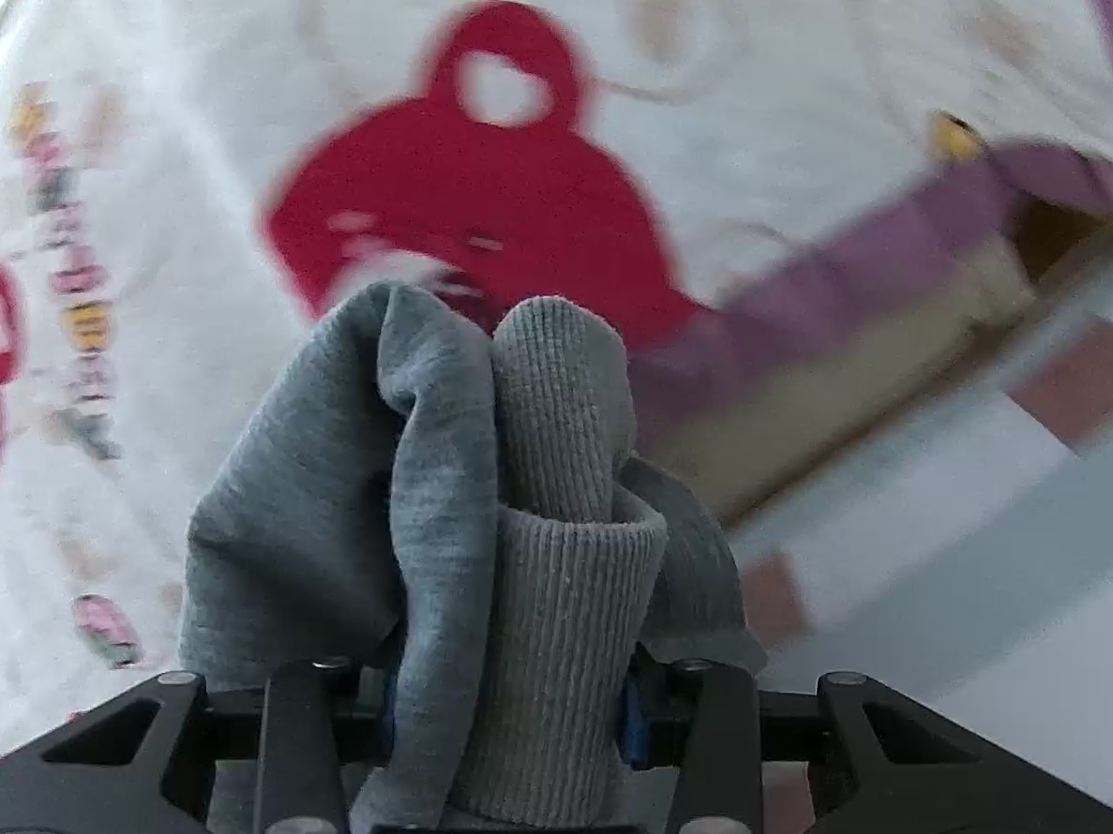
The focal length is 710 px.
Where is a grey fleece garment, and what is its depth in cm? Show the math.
Location: (353, 517)
Edges: (281, 378), (615, 720)
Size in pixels = √((615 - 281)² + (720 - 378)²) = 478 px
Real size ≈ 8.0 cm
Depth = focal length · real size / size in pixels = 710 · 8.0 / 478 = 11.9 cm
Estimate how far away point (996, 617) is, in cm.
20.5
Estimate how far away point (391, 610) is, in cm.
12.5
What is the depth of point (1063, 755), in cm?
15.0
